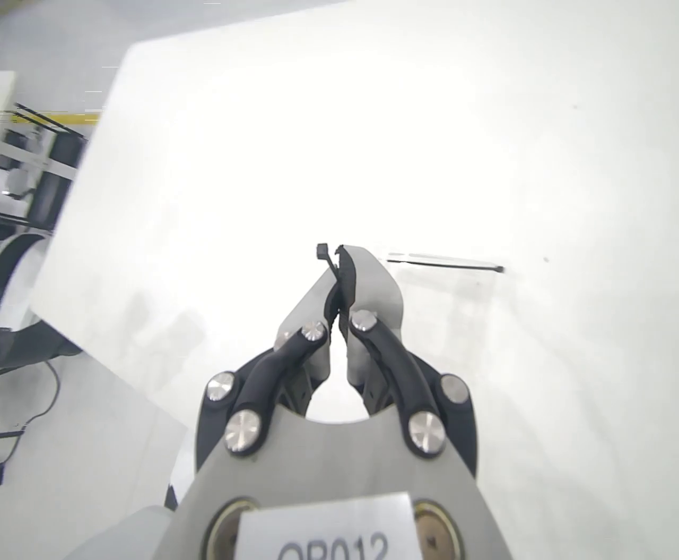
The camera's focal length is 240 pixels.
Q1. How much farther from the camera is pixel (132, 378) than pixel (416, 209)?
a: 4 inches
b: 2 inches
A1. a: 4 inches

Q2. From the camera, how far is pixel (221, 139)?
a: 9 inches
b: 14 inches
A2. b: 14 inches

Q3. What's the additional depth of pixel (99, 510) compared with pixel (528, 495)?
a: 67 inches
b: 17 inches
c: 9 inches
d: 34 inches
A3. d: 34 inches

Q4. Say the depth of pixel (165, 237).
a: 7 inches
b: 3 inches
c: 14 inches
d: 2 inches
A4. c: 14 inches

